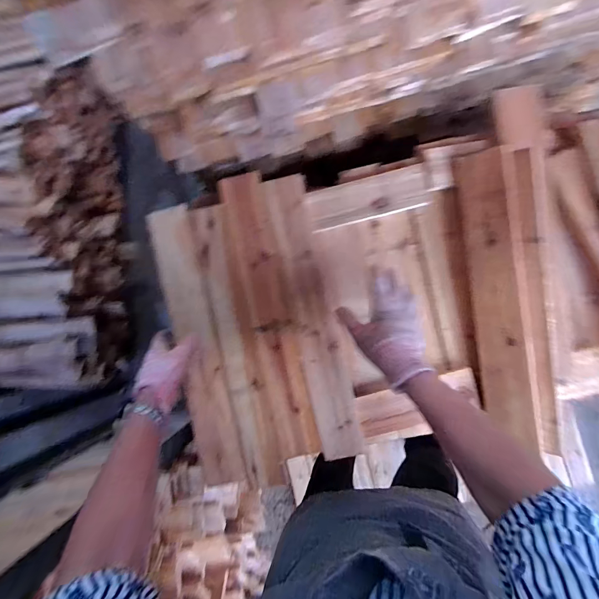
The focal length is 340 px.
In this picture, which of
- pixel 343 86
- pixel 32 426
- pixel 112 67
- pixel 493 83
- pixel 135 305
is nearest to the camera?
pixel 112 67

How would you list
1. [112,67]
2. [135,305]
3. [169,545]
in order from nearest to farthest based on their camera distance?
[112,67]
[169,545]
[135,305]

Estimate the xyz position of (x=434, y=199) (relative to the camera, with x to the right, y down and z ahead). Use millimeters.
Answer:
(239, -177, 605)

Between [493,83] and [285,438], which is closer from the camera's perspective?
[285,438]

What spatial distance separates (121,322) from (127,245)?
1.078 ft

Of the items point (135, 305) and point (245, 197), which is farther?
point (135, 305)

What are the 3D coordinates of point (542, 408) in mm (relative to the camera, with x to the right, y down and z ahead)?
(379, 170, 533)

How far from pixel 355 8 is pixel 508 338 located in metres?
0.52

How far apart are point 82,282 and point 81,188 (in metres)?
0.36

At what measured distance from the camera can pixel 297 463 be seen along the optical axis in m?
1.20

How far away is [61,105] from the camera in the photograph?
1.18 m

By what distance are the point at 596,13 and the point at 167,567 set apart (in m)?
1.30

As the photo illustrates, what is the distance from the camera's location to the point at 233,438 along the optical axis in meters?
0.60

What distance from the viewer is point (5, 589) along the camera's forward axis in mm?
429

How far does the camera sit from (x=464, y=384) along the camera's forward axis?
0.59 meters

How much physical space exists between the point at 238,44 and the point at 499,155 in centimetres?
44.0

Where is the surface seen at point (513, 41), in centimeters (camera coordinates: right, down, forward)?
(34.6, -41.7, 55.2)

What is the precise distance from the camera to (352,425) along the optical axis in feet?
1.94

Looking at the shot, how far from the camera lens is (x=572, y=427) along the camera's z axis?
3.888ft

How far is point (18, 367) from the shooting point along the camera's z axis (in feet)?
4.01

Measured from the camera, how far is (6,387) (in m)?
1.26

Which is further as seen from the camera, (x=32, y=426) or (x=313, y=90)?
(x=32, y=426)

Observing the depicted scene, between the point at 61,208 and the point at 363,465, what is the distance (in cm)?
143.0
